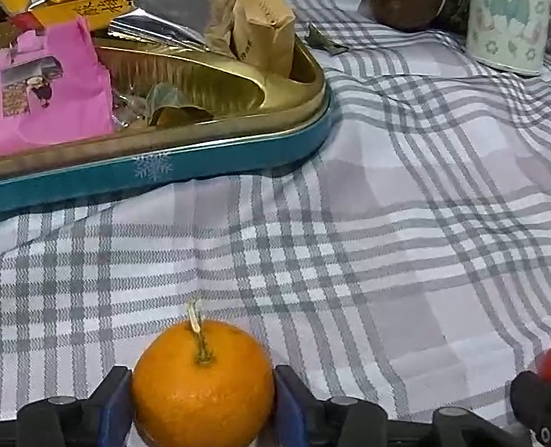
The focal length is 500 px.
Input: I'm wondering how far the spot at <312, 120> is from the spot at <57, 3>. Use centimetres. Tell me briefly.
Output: The spot at <57, 3> and the spot at <312, 120> are 17.9 centimetres apart.
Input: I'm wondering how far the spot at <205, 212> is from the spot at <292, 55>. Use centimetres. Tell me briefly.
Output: The spot at <292, 55> and the spot at <205, 212> are 10.2 centimetres apart.
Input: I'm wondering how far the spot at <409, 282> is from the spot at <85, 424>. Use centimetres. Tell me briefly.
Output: The spot at <85, 424> and the spot at <409, 282> are 14.1 centimetres apart.
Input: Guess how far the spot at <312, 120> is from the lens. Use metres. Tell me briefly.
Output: The spot at <312, 120> appears at a camera distance of 0.222 metres.
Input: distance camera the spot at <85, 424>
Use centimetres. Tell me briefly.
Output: Relative to the camera, the spot at <85, 424> sits at a depth of 9.6 centimetres.
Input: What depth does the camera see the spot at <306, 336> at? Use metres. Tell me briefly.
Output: From the lens, the spot at <306, 336> is about 0.177 metres away.
